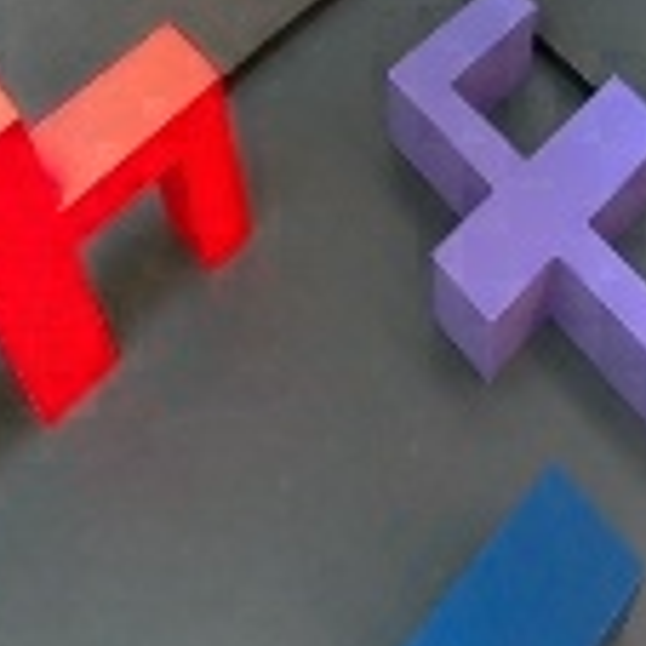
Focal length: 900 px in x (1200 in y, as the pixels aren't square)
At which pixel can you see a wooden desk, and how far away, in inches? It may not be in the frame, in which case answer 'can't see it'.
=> can't see it
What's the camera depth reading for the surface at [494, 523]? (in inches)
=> about 11.9 in
